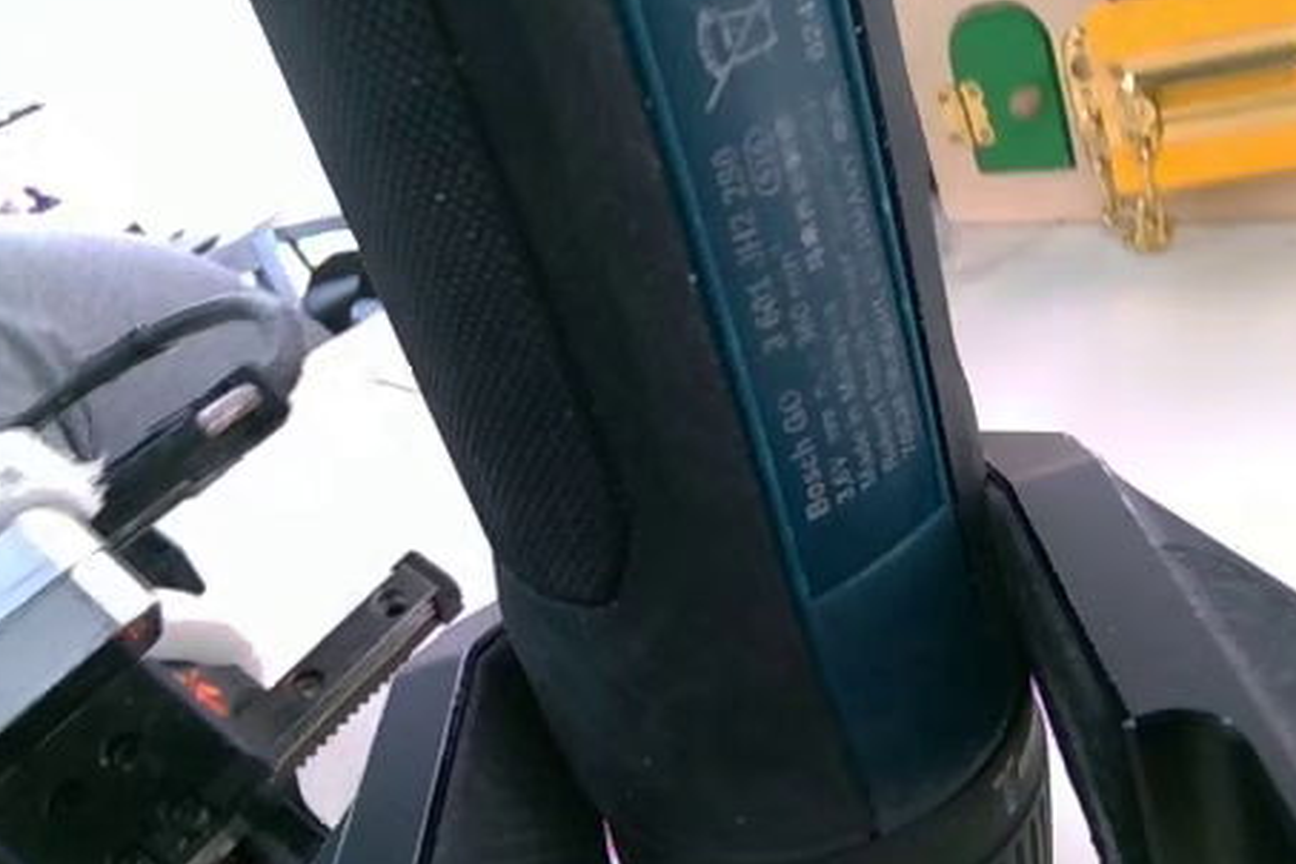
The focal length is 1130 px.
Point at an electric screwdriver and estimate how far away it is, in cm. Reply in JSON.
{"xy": [587, 52], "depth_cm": 5.3}
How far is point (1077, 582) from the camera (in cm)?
6.5
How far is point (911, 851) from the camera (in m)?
0.076
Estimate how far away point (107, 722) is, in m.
0.148
